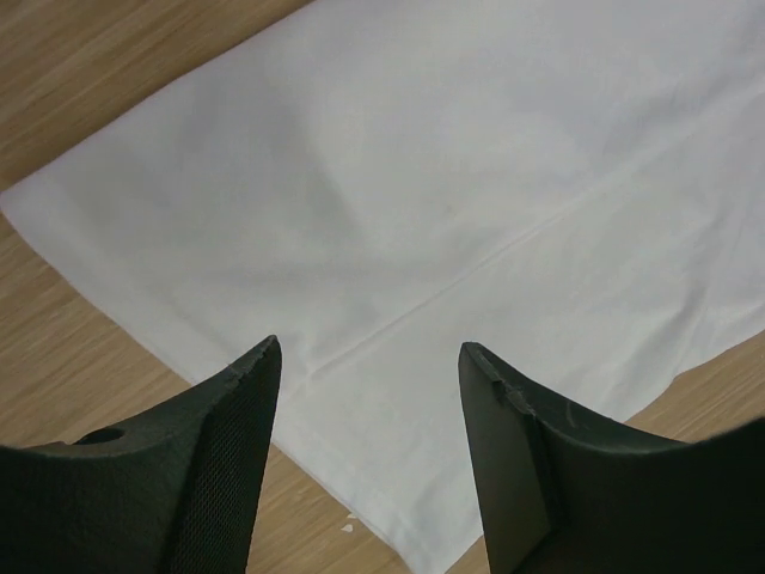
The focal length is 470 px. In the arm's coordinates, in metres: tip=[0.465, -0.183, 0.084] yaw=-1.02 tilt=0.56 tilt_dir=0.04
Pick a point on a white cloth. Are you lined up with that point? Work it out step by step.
White cloth: at (391, 182)
Where the gripper would land: (326, 270)
Error right in the image ≈ 0.029 m
Error up in the image ≈ 0.038 m
Image right, in the arm's axes = (cos(yaw), sin(yaw)) = (cos(-1.02), sin(-1.02)) = (0.523, -0.852)
Image up, in the arm's axes = (-sin(yaw), cos(yaw)) = (0.852, 0.523)
Move = error right · image right + error up · image up = 0.029 · (0.523, -0.852) + 0.038 · (0.852, 0.523) = (0.048, -0.005) m
New position = tip + move = (0.465, -0.183) + (0.048, -0.005) = (0.513, -0.188) m
Length of the move = √(0.048² + (-0.005)²) = 0.048 m
Lined up (within 0.02 m)? 0.048 ≥ 0.02, so no
